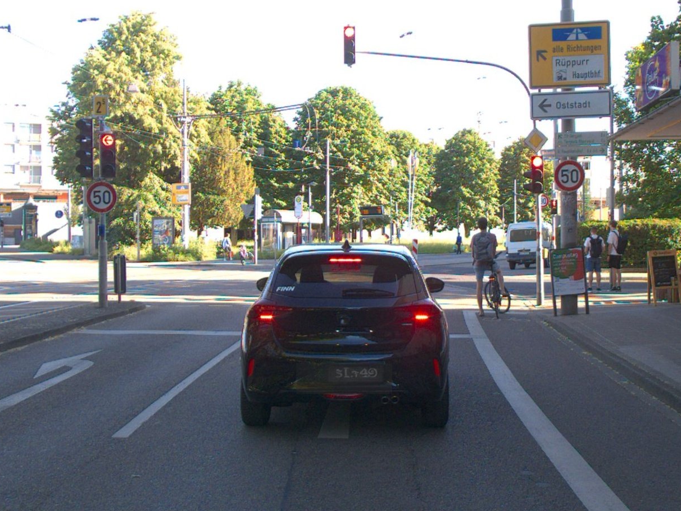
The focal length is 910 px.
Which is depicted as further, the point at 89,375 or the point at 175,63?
the point at 175,63

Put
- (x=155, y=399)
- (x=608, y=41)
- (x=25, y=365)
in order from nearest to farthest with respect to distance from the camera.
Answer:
(x=155, y=399) < (x=25, y=365) < (x=608, y=41)

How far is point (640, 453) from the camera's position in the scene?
21.3ft

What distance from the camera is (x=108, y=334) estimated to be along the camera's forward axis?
46.4 ft

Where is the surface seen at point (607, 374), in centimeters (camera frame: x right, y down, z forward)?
(300, 127, 1008)

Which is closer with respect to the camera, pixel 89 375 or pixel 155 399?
pixel 155 399

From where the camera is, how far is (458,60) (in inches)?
810

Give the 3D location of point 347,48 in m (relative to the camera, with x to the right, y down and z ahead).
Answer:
(0.16, -4.48, 20.51)

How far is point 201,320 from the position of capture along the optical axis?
16.3m

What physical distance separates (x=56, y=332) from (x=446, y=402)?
752 cm

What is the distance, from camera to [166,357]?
11560 millimetres

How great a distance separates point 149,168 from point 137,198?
2.17 metres

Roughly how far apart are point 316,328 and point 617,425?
8.77 ft

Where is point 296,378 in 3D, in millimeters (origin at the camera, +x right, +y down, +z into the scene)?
(-332, 886, 6888)

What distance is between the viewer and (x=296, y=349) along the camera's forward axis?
704 centimetres

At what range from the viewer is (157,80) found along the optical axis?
58.7 meters

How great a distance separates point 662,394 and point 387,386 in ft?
11.1

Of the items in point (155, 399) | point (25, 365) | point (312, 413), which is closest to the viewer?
point (312, 413)

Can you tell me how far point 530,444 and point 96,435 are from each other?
129 inches

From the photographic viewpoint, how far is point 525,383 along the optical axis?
9.54 meters

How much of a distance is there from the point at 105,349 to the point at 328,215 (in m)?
64.3

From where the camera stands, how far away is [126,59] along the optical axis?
57.5m
